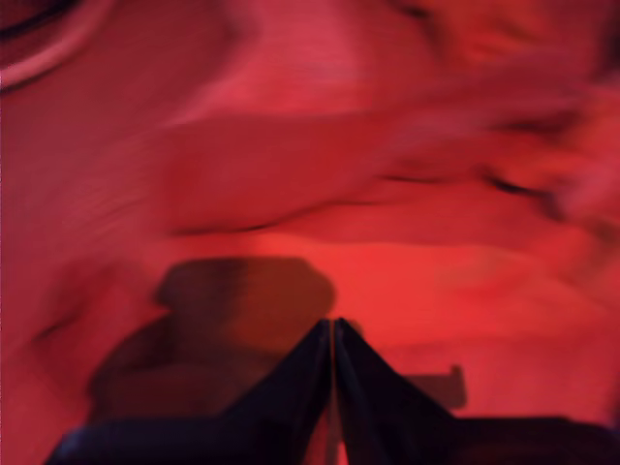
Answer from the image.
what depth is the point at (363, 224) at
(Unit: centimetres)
about 26.3 cm

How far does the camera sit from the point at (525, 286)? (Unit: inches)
about 9.0 in

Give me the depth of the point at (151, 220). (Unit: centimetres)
about 26.7 cm

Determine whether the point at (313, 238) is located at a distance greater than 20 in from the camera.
no

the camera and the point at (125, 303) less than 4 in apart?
no

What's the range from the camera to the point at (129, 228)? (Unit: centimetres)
about 26.6 cm

